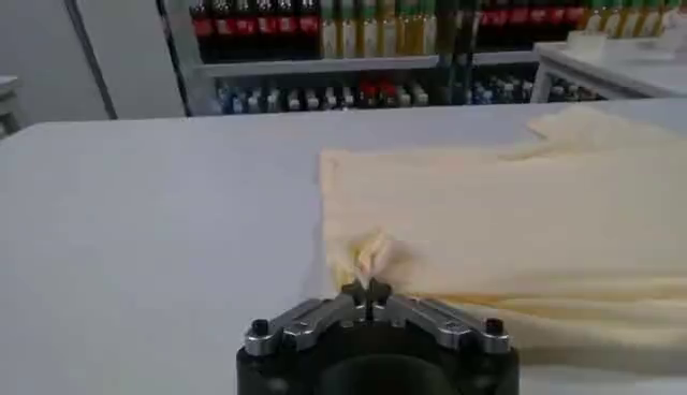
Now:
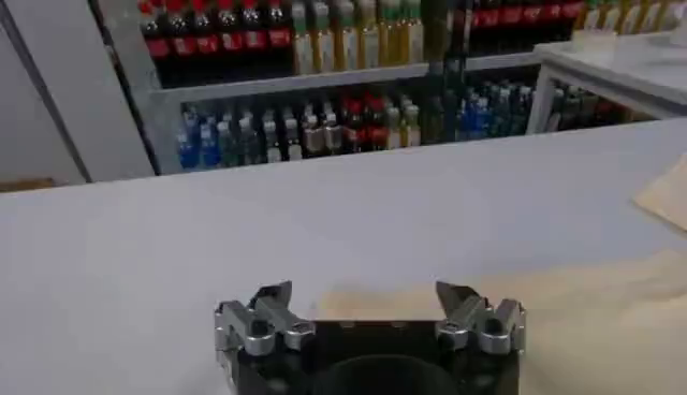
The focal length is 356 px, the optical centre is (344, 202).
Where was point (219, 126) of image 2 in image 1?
[249, 100]
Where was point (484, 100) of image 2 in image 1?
[489, 93]
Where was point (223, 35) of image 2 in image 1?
[260, 20]
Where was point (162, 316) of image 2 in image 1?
[232, 185]
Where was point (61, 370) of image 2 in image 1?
[175, 204]
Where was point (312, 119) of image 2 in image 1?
[332, 100]
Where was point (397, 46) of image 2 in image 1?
[413, 38]
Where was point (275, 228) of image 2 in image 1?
[305, 148]
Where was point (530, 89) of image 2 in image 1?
[532, 85]
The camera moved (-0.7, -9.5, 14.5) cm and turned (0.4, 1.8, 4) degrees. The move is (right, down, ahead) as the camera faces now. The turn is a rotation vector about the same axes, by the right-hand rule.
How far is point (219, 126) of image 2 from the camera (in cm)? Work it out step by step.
In image 1: (249, 100)
Lens distortion: small
Without the rotation = (249, 100) rotated by (-0.4, -1.8, -4) degrees = (230, 109)
Disparity in y = 109 - 126 = -17 px
Pixels from centre = 109 - 202 = -93 px
Depth = (focal length · move down - pixels from centre · move ahead) / disparity = (356 · (-9.5) - (-93) · 14.5) / (-17) = (-3382 - (-1348.5)) / (-17) = -2033.5 / (-17) = 119.6 cm
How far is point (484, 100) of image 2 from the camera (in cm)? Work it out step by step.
In image 1: (489, 93)
Lens distortion: small
Without the rotation = (489, 93) rotated by (-0.4, -1.8, -4) degrees = (468, 88)
Disparity in x = 468 - 484 = -16 px
Pixels from centre = 468 - 344 = 124 px
Depth = (focal length · move right - pixels from centre · move ahead) / disparity = (356 · (-0.7) - 124 · 14.5) / (-16) = (-249.2 - 1798) / (-16) = -2047.2 / (-16) = 128.0 cm
